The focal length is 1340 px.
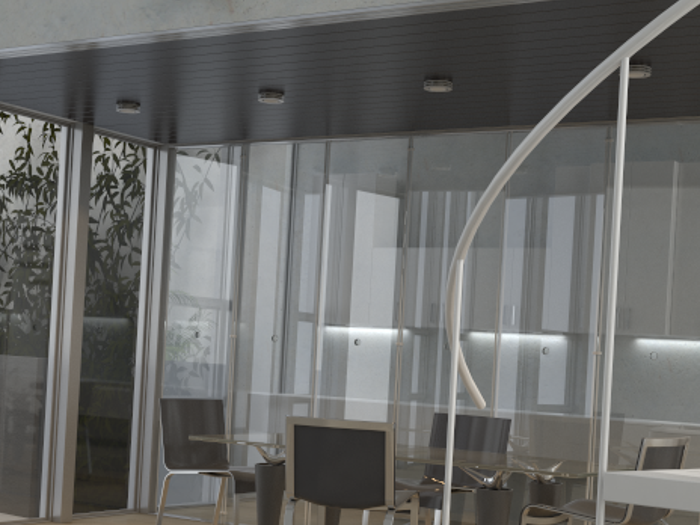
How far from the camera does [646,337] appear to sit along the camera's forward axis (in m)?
7.84

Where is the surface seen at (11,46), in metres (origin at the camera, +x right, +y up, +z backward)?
(-1.73, 1.10, -6.86)

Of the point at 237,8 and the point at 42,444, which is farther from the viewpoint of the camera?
the point at 42,444

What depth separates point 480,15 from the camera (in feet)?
19.0

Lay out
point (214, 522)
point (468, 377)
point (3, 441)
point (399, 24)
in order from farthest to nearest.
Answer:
point (3, 441), point (214, 522), point (399, 24), point (468, 377)

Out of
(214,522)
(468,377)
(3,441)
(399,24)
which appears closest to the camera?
(468,377)

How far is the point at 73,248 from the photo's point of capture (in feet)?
29.4

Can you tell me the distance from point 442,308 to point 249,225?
5.32 ft

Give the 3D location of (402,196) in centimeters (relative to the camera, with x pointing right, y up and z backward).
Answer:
(33, 42, -874)

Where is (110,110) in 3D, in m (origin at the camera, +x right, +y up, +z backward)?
(-1.52, 0.96, -8.50)

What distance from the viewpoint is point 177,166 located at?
32.1 ft

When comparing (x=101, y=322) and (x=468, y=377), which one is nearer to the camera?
(x=468, y=377)

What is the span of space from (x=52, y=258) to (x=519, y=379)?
3.21m

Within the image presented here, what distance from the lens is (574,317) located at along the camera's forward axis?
26.5ft

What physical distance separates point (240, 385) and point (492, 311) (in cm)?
195

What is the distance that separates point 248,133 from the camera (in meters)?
9.10

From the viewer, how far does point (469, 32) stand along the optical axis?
6087 millimetres

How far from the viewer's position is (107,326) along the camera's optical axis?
940 cm

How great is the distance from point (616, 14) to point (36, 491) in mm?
5142

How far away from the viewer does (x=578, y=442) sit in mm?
7970

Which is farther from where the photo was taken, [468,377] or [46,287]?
[46,287]

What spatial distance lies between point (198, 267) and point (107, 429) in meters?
1.32

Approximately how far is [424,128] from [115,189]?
2.33 meters
